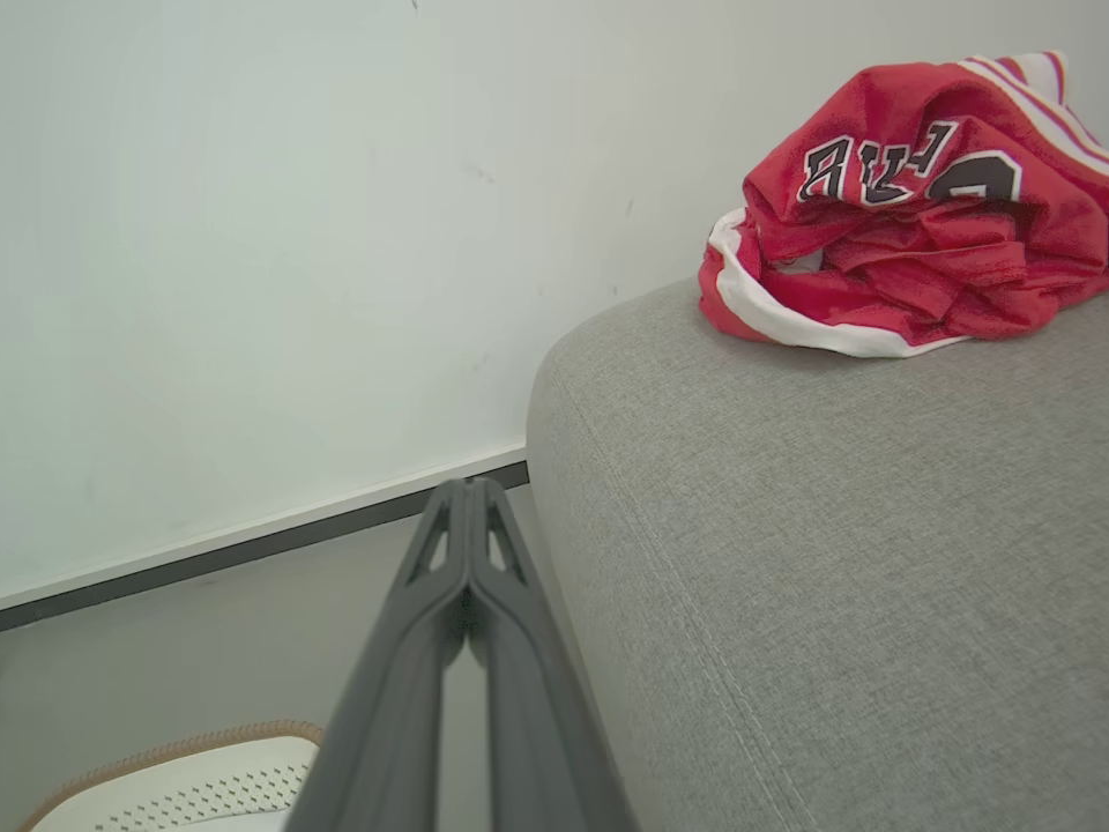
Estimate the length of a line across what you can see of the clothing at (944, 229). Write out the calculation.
True span ≈ 13.5 cm
Opposite edges: (914, 63), (965, 337)
Span in the image = √((965 − 914)² + (337 − 63)²) = 279 px
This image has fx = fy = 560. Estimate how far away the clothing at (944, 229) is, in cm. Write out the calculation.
Depth = focal length × true span ÷ span in the image = 560 × 13.5 ÷ 279 = 27.1 cm
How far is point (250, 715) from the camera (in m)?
0.659
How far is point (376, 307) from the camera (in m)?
0.692
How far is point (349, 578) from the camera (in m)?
0.805
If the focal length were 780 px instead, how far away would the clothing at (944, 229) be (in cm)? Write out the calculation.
Depth = focal length × true span ÷ span in the image = 780 × 13.5 ÷ 279 = 37.7 cm
